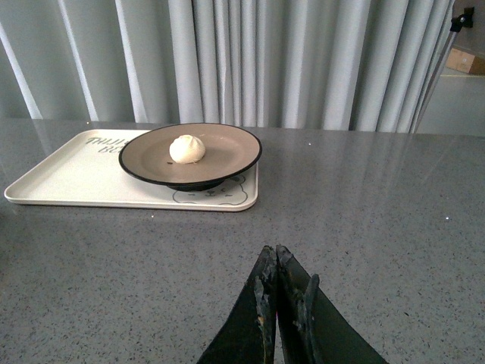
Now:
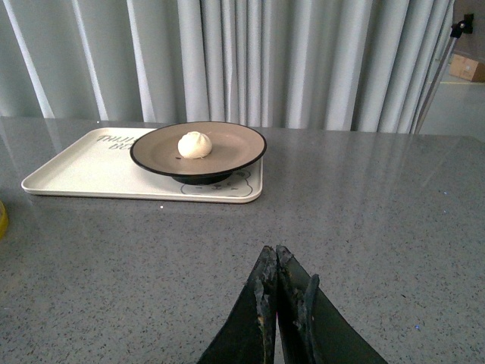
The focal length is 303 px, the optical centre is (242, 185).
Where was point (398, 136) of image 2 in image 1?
[397, 136]
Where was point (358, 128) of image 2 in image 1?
[356, 127]
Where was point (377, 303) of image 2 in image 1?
[379, 323]
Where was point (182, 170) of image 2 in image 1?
[173, 177]
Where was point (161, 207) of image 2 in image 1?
[152, 216]
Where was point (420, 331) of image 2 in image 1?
[424, 353]
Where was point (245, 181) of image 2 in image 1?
[240, 187]
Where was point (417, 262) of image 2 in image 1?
[420, 275]
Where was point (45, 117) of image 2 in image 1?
[33, 118]
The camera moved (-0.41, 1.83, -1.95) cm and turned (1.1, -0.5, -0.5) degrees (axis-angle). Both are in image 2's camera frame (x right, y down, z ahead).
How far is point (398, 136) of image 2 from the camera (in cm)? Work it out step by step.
Same point in image 1: (397, 136)
Lens distortion: small
Corrected for the turn = (397, 136) rotated by (-1.1, 0.5, 0.5) degrees = (400, 143)
Shift in y = 143 − 136 = 7 px, too small to triangulate
Depth ≈ 68.4 cm
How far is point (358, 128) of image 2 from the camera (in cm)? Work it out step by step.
Same point in image 1: (356, 127)
Lens distortion: small
Corrected for the turn = (356, 127) rotated by (-1.1, 0.5, 0.5) degrees = (359, 134)
Shift in y = 134 − 128 = 6 px, too small to triangulate
Depth ≈ 71.3 cm
